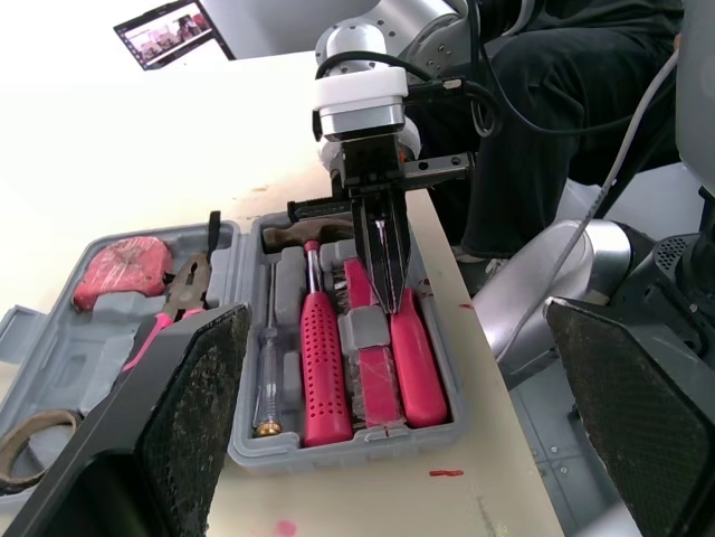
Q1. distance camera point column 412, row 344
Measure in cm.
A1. 24.2

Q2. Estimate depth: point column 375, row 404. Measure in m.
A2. 0.221

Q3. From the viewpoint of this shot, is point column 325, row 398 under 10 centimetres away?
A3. No.

